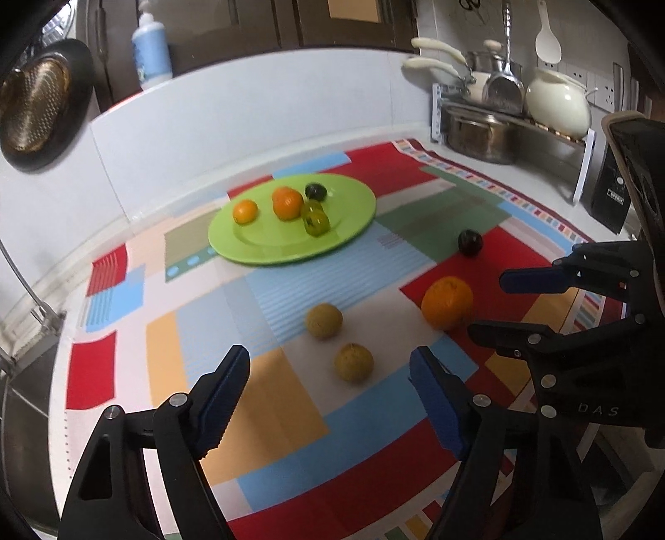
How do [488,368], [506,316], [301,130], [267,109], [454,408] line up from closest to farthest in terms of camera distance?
1. [454,408]
2. [488,368]
3. [506,316]
4. [267,109]
5. [301,130]

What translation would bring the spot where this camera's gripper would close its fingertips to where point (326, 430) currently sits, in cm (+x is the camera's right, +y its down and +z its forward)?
(-0.1, 6.0, 1.1)

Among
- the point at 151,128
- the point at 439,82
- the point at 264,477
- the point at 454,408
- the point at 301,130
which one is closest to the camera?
the point at 454,408

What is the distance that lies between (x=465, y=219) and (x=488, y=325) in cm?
22.1

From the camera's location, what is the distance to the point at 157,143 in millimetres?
295

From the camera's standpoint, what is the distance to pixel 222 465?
0.412ft

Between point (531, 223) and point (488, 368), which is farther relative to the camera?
point (531, 223)

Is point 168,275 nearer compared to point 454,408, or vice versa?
point 454,408

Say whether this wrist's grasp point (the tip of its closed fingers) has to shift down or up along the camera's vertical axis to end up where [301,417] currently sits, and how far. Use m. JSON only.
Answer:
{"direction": "down", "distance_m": 0.054}

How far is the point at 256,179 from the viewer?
1.352 feet

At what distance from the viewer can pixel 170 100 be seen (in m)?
0.263

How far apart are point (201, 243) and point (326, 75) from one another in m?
0.378

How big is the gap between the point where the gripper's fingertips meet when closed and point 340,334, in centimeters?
6.4

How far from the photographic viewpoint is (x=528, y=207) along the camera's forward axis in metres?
0.306

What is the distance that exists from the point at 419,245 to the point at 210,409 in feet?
0.815

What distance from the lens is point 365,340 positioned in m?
0.188

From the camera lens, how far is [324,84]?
14.68 inches

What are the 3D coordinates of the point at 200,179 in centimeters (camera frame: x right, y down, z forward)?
(-22.3, -17.7, 37.5)

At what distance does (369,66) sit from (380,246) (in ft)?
1.386

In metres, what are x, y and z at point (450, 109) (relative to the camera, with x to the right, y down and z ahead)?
(0.280, -0.397, 0.441)

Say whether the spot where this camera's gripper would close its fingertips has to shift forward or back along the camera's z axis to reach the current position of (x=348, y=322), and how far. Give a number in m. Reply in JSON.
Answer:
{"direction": "forward", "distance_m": 0.071}

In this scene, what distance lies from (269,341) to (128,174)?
372 mm

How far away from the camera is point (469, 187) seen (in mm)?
357

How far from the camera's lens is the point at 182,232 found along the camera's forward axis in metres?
0.344

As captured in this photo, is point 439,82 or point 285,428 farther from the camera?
point 439,82

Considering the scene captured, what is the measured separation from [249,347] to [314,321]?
0.060m

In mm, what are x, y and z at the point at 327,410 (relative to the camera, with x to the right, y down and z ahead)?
(-1, 84, 152)
